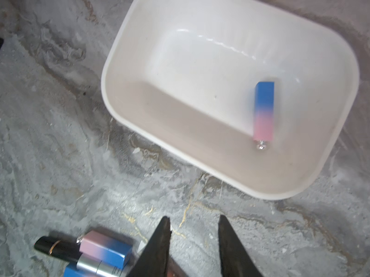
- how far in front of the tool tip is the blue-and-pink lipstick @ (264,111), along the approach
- 124 mm
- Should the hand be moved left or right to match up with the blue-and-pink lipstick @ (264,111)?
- right
